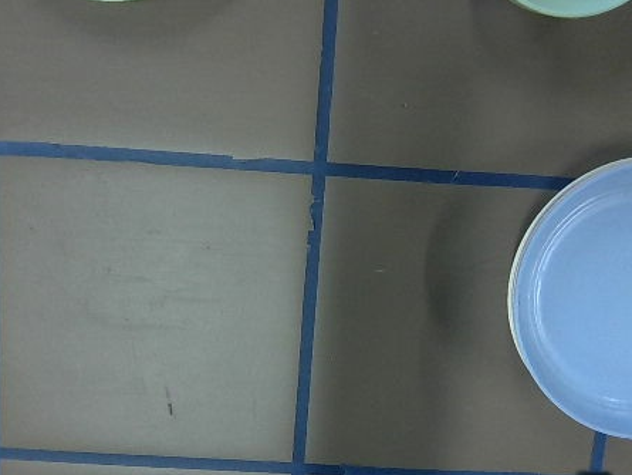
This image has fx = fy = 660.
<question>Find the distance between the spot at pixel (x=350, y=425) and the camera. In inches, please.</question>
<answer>20.7 inches</answer>
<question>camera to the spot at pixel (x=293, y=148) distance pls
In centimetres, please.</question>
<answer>49.0 centimetres</answer>
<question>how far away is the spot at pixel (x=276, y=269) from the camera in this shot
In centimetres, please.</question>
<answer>50.4 centimetres</answer>
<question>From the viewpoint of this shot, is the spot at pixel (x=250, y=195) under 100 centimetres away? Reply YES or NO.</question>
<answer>YES</answer>
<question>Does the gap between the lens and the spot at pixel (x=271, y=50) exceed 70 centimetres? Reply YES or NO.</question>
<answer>NO</answer>
